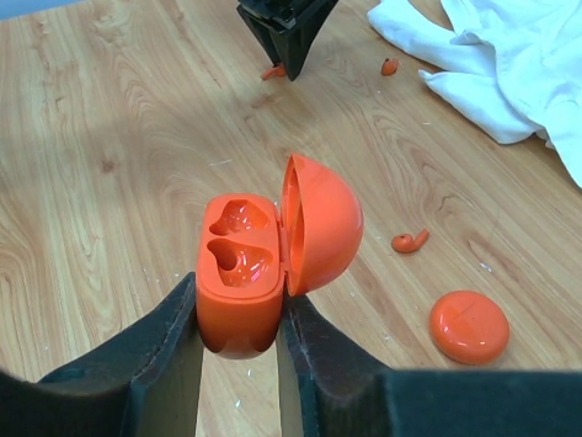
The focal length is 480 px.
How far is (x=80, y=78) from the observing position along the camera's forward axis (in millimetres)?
523

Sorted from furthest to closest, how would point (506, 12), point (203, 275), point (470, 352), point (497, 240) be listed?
point (506, 12) > point (497, 240) > point (470, 352) > point (203, 275)

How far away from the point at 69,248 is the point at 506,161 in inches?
14.98

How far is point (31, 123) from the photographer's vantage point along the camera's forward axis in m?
0.47

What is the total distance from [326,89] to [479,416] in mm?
494

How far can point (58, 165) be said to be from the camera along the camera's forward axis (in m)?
0.43

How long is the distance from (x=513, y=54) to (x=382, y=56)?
141 millimetres

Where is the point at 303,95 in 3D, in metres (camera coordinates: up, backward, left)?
(0.127, -0.498, -0.012)

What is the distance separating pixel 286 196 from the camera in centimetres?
12.9

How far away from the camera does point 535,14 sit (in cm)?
51.5

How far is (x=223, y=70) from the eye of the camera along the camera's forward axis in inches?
20.78

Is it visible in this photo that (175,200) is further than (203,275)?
Yes

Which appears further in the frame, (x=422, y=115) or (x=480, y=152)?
(x=422, y=115)

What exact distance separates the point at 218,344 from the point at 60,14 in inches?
25.91

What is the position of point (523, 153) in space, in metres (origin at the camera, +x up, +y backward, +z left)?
(0.058, -0.441, -0.208)

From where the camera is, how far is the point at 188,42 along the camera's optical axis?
1.858 feet

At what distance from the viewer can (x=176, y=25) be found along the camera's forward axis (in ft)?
1.94

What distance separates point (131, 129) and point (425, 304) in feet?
1.04

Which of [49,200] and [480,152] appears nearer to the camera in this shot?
[49,200]

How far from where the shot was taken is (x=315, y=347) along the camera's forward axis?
90 mm

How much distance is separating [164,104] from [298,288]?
0.43 metres

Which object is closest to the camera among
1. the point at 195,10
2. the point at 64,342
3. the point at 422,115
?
the point at 64,342

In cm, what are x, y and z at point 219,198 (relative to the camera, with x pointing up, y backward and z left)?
(0.5, -13.4, 2.0)
